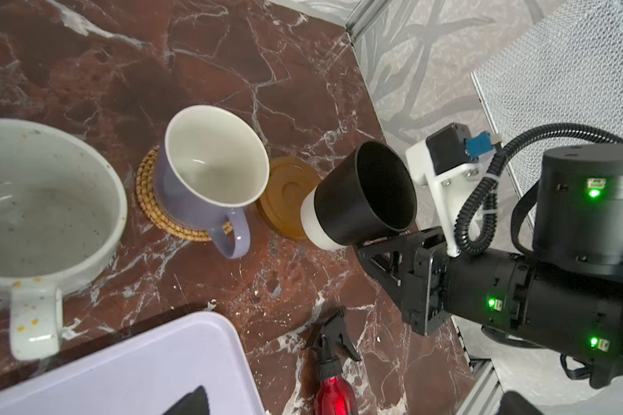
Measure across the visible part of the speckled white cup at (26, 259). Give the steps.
Actual size ≈ 12.7 cm
Edges: (26, 121), (26, 360)
Size in the image = 360 − 121 = 239 px
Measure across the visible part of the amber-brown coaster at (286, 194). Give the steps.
Actual size ≈ 11.1 cm
Edges: (278, 234), (296, 156)
Size in the image = √((296 − 278)² + (234 − 156)²) = 80 px
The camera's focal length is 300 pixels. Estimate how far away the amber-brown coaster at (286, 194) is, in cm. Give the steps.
Distance = focal length × actual size ÷ size in the image = 300 × 11.1 ÷ 80 = 41.6 cm
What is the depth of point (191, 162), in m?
0.32
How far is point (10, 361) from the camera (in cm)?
21.4
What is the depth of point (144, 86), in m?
0.32
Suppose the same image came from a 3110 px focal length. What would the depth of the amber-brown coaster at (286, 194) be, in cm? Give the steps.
Distance = focal length × actual size ÷ size in the image = 3110 × 11.1 ÷ 80 = 431.5 cm
